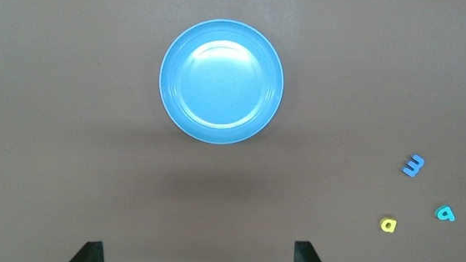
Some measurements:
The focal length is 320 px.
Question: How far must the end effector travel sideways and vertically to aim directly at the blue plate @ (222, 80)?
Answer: The in-plane displacement between the gripper axis and the blue plate amounts to 0.013 metres to the right and 0.105 metres up.

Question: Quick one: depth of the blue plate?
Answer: The distance from the camera to the blue plate is 0.530 metres.

